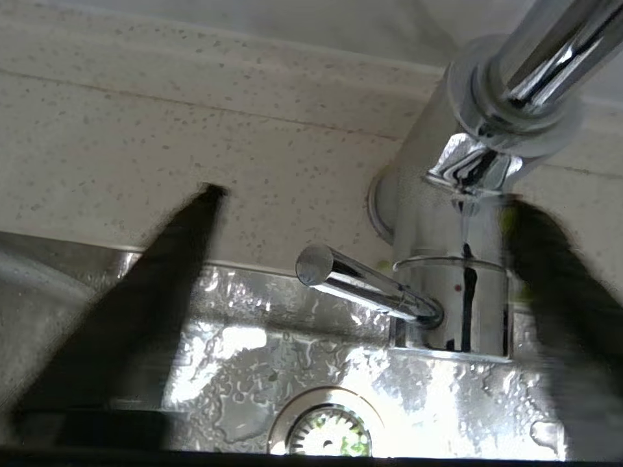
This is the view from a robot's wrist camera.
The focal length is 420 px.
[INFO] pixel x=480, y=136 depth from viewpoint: 5.2 inches
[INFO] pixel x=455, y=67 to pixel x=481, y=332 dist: 3.4 inches
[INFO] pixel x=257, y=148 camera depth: 9.1 inches
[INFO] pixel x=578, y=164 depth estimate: 9.3 inches
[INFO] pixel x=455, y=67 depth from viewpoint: 5.3 inches
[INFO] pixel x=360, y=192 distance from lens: 9.0 inches
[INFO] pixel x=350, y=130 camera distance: 9.4 inches
